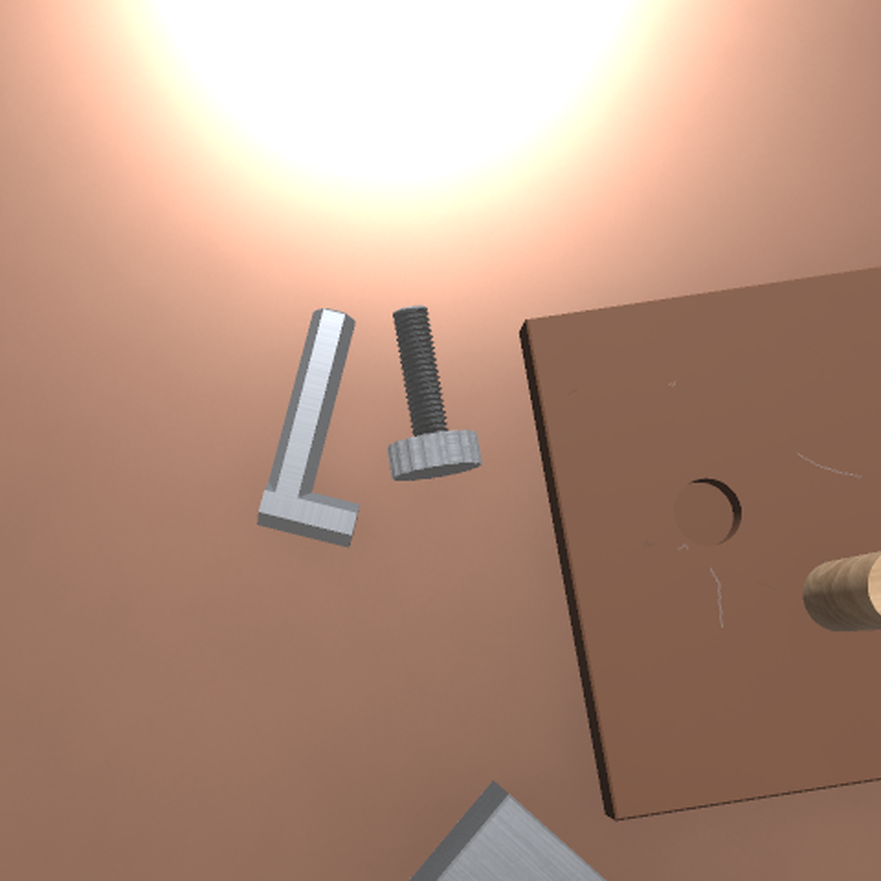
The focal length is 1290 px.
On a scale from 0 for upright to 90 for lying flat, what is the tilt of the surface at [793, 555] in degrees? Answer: 90
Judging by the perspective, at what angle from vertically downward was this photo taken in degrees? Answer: 10
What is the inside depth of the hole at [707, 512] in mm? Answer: 6
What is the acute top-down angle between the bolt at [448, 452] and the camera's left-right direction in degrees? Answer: 80
